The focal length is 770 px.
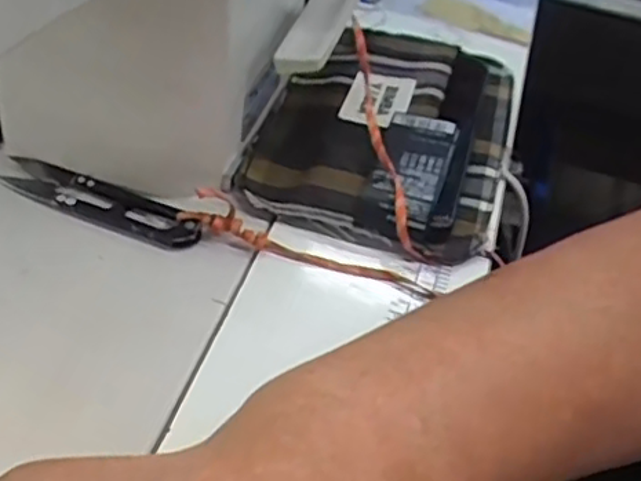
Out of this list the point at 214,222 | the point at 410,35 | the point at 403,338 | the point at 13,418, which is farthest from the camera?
the point at 410,35

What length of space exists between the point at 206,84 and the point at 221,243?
0.07 meters

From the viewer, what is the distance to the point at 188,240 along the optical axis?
1.163 ft

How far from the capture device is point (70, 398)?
306 millimetres

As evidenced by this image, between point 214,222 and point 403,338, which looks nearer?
point 403,338

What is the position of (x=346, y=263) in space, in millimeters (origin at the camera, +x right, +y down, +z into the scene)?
(12, 11, 360)

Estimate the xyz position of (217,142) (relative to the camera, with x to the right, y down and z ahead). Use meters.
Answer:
(-0.049, -0.047, 0.372)

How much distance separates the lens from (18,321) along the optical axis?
12.79 inches

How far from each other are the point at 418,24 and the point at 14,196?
0.981 feet

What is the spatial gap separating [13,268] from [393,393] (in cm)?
19.1

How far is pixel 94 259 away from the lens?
1.143 feet

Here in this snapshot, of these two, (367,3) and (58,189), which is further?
(367,3)

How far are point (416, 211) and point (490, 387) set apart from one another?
0.14m

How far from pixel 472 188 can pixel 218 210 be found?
0.14 metres

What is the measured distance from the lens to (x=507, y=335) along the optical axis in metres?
0.26

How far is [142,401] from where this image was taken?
30.9cm

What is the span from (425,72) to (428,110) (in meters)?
0.04

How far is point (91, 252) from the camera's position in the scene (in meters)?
0.35

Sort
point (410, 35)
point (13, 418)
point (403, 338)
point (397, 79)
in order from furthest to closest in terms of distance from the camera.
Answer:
point (410, 35) → point (397, 79) → point (13, 418) → point (403, 338)

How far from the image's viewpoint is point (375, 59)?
1.520 ft

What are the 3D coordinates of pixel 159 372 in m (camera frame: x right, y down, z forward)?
(-0.066, 0.055, 0.319)

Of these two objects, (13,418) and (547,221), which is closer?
(13,418)

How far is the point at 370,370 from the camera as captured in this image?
245mm
